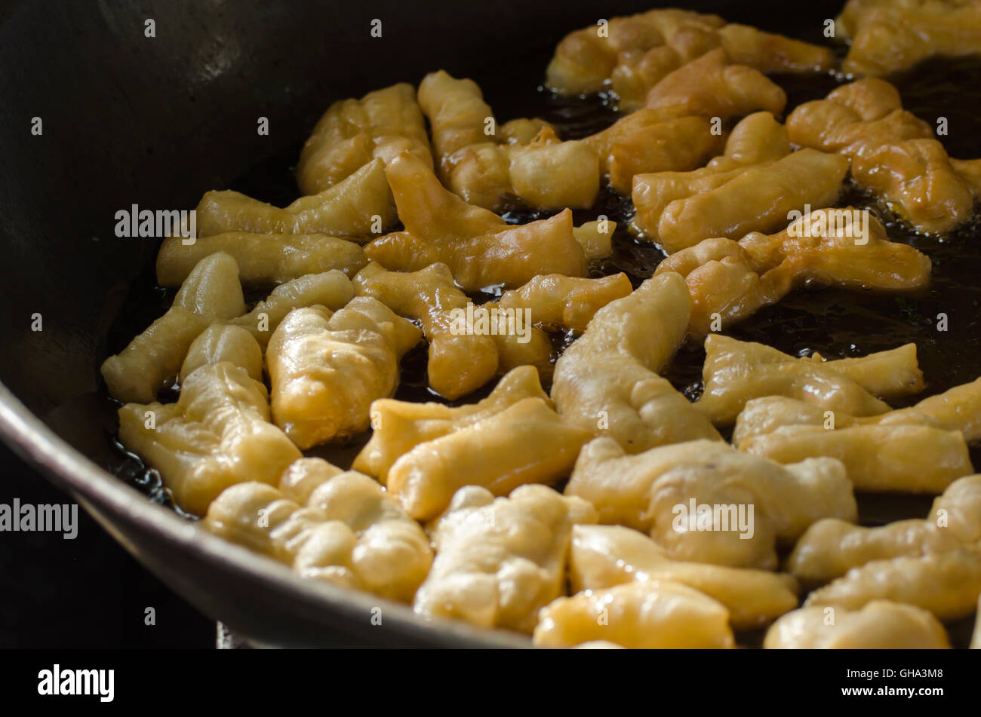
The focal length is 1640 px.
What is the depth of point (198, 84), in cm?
63.3
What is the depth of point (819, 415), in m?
0.487
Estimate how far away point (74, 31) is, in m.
0.584
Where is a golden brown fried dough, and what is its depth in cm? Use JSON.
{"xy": [714, 487], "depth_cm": 44.8}
